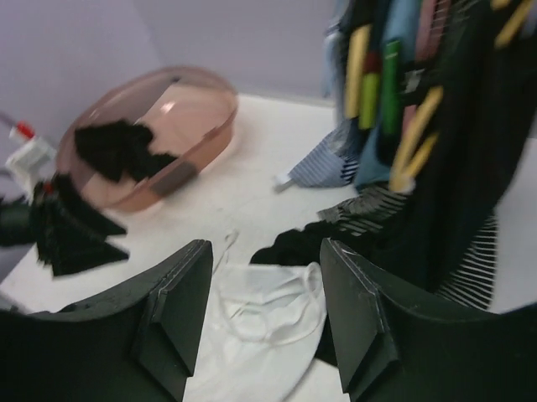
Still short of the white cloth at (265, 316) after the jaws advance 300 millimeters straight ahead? no
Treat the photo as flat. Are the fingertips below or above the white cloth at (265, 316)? above
